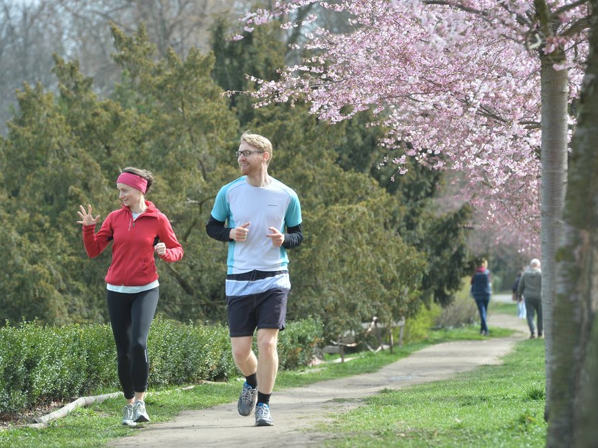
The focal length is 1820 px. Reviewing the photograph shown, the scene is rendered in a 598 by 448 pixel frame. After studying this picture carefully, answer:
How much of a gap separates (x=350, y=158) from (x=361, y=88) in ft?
75.0

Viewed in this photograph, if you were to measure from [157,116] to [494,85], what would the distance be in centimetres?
1442

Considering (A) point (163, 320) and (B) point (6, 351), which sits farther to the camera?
(A) point (163, 320)

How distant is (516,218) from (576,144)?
2289 centimetres

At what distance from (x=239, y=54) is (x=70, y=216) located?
49.7ft

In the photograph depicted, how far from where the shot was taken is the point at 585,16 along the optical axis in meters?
13.0

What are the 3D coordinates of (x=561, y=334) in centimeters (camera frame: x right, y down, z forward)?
(119, 50, 820)

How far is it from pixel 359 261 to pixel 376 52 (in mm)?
11057

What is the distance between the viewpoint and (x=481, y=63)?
641 inches

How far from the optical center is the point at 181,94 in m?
28.8

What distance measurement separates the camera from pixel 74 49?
72754 millimetres

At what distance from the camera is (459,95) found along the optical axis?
17307 millimetres

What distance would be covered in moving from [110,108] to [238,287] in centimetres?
1949

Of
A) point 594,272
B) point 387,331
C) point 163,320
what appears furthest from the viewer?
point 387,331

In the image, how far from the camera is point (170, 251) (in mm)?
13392

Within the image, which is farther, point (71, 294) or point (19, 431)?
point (71, 294)

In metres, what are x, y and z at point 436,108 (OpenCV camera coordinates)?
(1.35, -1.13, 17.79)

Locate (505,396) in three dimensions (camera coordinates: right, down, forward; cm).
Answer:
(184, 154, 1617)

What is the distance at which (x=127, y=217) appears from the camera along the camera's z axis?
1352 centimetres

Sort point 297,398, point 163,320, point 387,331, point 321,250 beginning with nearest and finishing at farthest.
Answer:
1. point 297,398
2. point 163,320
3. point 321,250
4. point 387,331

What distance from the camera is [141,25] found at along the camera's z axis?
31.4m

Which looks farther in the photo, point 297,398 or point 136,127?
point 136,127

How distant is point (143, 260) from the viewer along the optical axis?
519 inches
